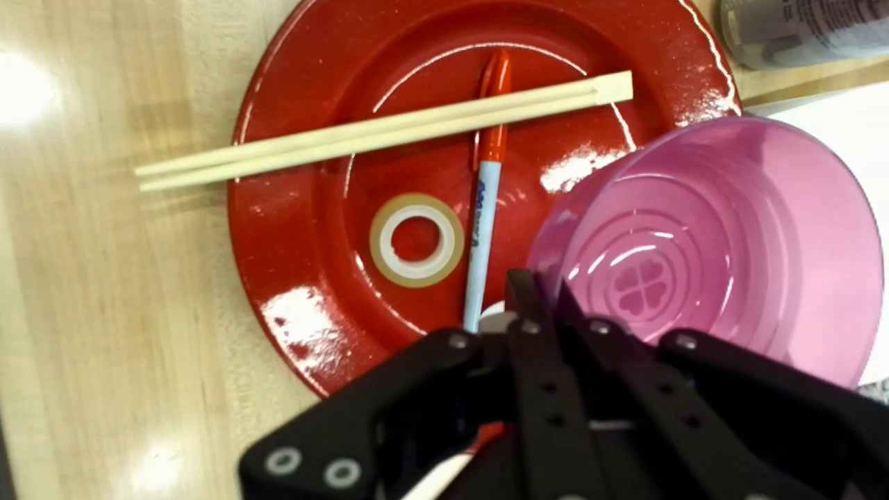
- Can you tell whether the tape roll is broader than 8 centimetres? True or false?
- False
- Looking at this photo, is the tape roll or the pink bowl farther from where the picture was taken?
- The tape roll
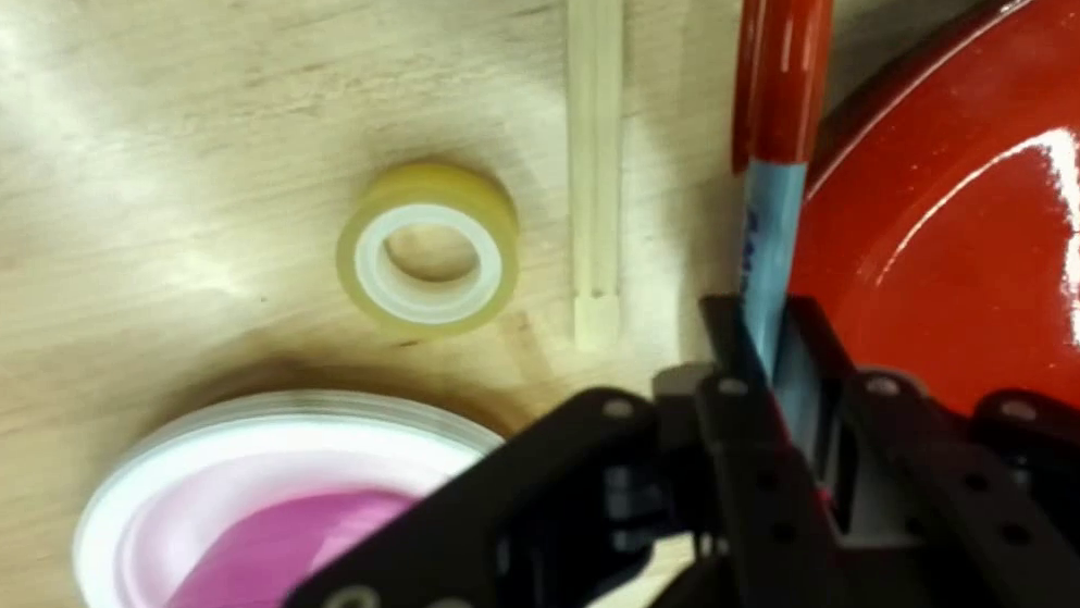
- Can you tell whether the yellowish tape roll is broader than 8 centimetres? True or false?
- False
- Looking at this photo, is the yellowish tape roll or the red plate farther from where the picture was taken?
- The red plate
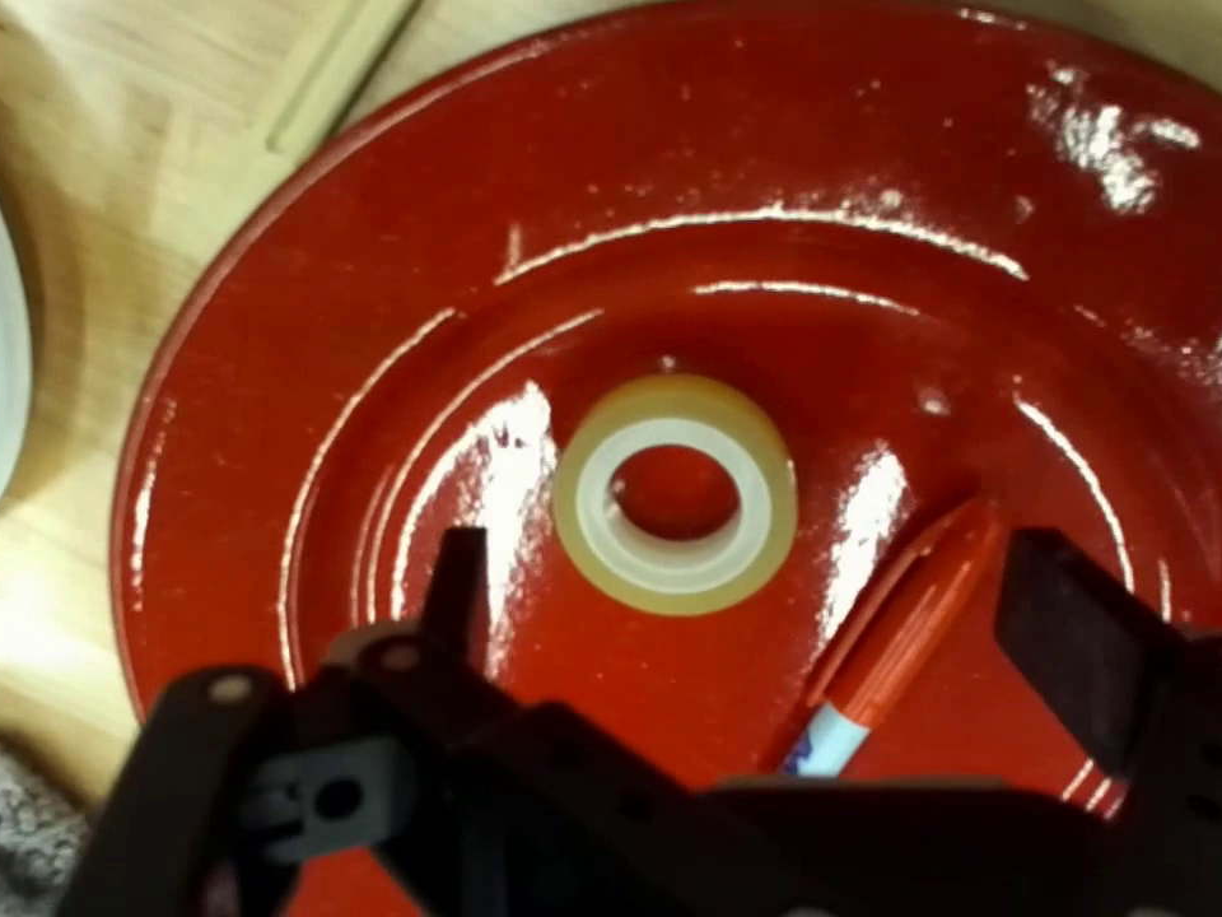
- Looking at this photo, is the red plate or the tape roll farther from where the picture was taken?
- The tape roll
